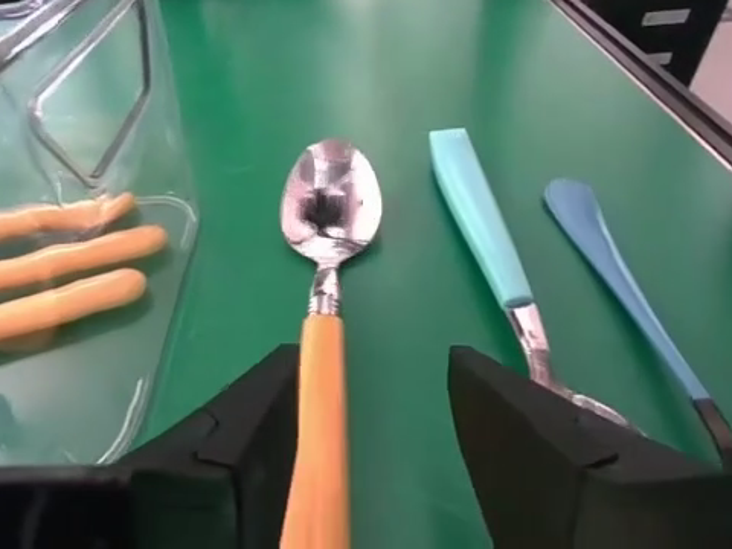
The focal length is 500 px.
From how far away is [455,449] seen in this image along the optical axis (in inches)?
5.40

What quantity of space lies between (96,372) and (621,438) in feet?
0.498

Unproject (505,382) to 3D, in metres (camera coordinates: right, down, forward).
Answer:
(0.024, 0.018, 0.086)

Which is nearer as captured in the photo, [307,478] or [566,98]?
[307,478]

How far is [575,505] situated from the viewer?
62mm

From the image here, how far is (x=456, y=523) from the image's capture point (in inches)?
4.85

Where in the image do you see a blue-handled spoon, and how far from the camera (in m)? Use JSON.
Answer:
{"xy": [624, 282], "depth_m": 0.174}

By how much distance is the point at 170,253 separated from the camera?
0.652 ft

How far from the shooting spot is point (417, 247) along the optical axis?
0.198m

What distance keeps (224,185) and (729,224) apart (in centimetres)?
21.3

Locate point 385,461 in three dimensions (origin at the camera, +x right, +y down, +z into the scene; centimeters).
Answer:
(0.5, 5.1, 13.5)

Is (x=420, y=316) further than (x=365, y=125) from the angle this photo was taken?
No

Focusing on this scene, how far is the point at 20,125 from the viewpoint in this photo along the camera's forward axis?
293mm

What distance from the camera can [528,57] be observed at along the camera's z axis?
0.331 meters

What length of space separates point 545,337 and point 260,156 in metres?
0.167

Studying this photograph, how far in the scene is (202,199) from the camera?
0.227 metres

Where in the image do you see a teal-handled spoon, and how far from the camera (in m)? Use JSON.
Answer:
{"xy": [494, 246], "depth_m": 0.179}

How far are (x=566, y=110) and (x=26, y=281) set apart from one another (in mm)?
273

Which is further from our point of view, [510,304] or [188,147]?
[188,147]
